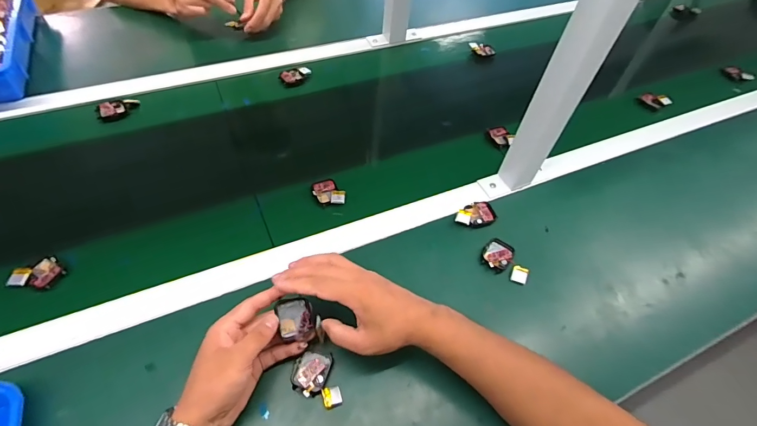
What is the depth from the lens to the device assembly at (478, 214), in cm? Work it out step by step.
Edges: (455, 222), (492, 207)
Actual span across the view ≈ 5.9 cm
Span in pixels = √((492 − 455)² + (222 − 207)²) = 40 px
Focal length ≈ 390 px
Distance from the camera = focal length × actual span ÷ span in pixels = 390 × 5.9 ÷ 40 = 57.5 cm
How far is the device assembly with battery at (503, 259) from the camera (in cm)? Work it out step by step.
Edges: (483, 247), (528, 273)
Actual span across the view ≈ 7.2 cm
Span in pixels = √((528 − 483)² + (273 − 247)²) = 52 px
Distance from the camera = focal length × actual span ÷ span in pixels = 390 × 7.2 ÷ 52 = 54.0 cm
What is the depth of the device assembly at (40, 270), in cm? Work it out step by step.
Edges: (7, 286), (63, 266)
Actual span across the view ≈ 7.3 cm
Span in pixels = √((63 − 7)² + (286 − 266)²) = 59 px
Distance from the camera = focal length × actual span ÷ span in pixels = 390 × 7.3 ÷ 59 = 48.3 cm
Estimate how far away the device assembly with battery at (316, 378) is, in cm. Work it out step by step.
Edges: (329, 353), (329, 408)
Actual span across the view ≈ 6.1 cm
Span in pixels = 408 − 353 = 55 px
Distance from the camera = focal length × actual span ÷ span in pixels = 390 × 6.1 ÷ 55 = 43.3 cm
